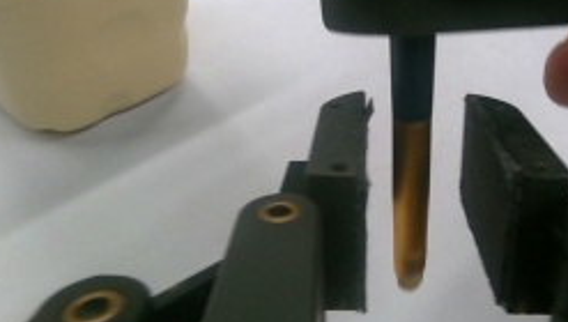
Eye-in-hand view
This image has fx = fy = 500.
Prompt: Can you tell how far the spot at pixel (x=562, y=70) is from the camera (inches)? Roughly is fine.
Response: ~4 in

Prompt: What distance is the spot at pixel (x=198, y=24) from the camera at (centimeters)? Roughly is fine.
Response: ~31 cm

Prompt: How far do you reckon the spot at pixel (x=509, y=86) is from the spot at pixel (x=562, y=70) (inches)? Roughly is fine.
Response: ~9 in

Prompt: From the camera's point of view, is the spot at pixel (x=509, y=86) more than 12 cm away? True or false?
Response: True

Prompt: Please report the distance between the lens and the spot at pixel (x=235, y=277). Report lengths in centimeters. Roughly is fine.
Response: ~6 cm

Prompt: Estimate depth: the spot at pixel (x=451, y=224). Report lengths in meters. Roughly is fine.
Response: ~0.23 m

